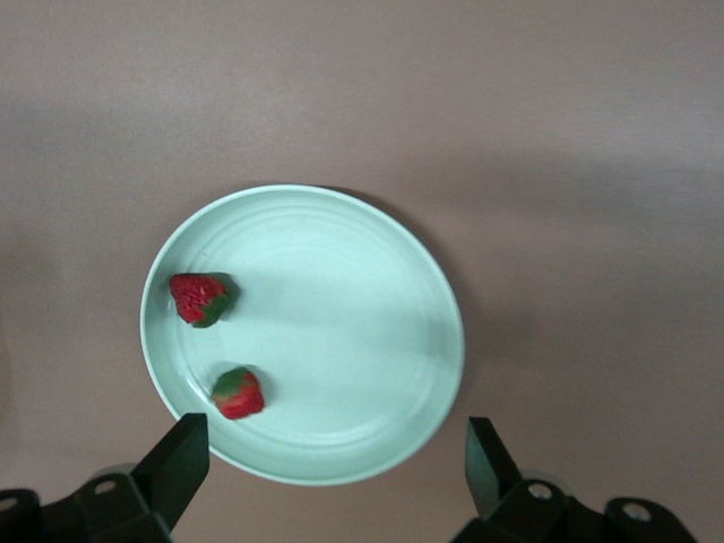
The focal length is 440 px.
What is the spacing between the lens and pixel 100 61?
0.251 metres

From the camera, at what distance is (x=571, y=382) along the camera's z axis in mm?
283

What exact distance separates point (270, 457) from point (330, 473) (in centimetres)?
4.3

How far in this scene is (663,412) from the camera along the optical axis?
0.284 meters

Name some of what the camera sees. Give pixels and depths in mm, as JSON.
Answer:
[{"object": "mint plate", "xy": [373, 442], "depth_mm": 292}]

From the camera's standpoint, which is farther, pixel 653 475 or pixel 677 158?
pixel 653 475

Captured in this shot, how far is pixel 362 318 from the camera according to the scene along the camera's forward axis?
277mm

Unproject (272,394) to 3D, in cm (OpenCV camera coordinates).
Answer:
(-6.4, 8.0, 29.9)

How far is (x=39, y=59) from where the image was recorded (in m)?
0.254

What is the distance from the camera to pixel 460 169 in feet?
0.825

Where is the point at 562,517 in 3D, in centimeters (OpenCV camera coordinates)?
(4.4, 5.3, 9.6)

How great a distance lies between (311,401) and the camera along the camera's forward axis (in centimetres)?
29.6

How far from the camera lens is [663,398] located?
281mm

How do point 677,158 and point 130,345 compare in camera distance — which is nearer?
point 677,158

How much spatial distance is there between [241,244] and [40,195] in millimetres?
136

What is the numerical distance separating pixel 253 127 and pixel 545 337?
22.0cm

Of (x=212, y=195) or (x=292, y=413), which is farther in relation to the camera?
(x=292, y=413)

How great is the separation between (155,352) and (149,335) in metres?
0.012
